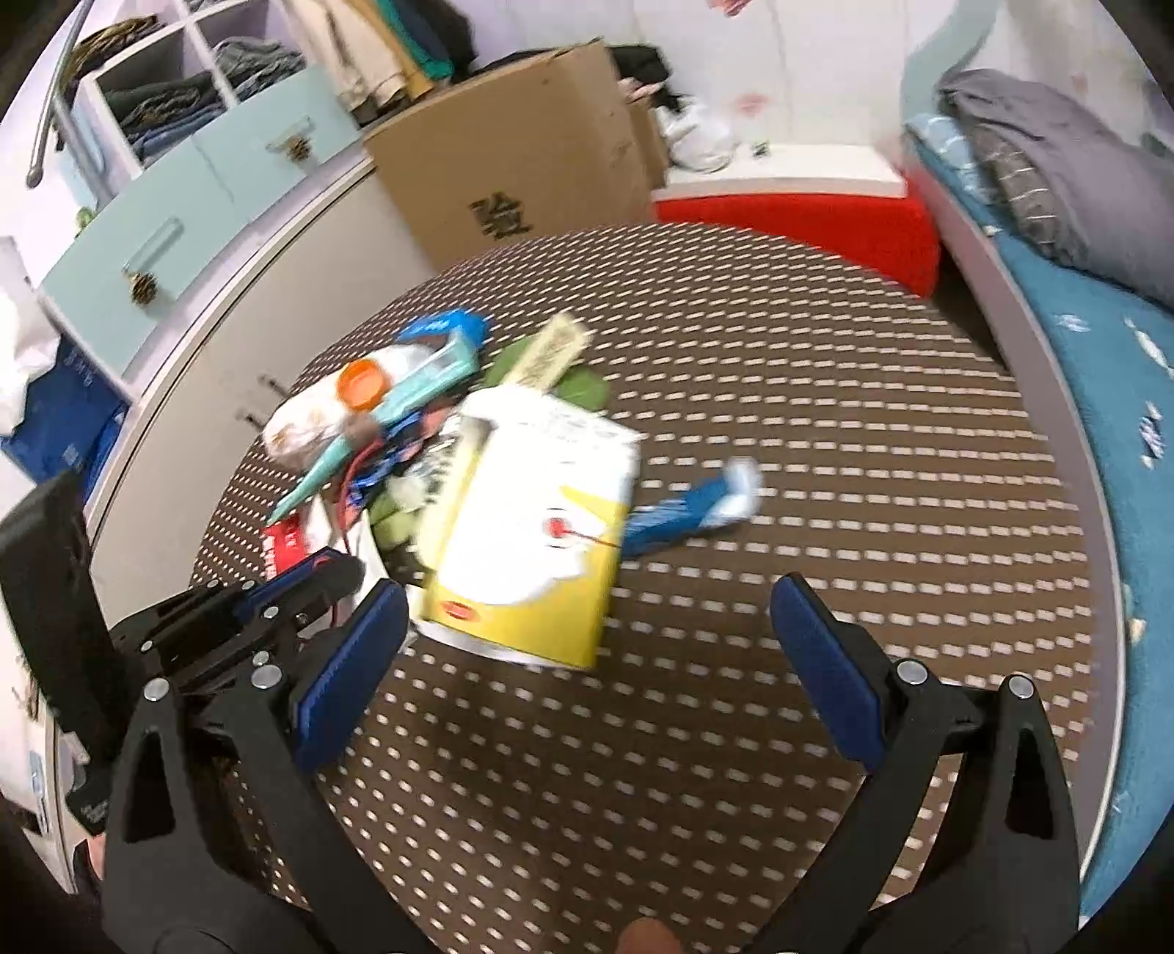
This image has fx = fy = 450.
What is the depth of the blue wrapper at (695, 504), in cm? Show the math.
Physical span ≈ 5.1 cm
Edge pixels: (625, 528), (761, 483)
Span in the image = √((761 − 625)² + (528 − 483)²) = 143 px
Distance from the camera = focal length × physical span ÷ span in the image = 450 × 5.1 ÷ 143 = 16.0 cm
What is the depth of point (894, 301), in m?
0.202
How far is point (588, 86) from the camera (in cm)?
60.4
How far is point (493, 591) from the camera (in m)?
0.135
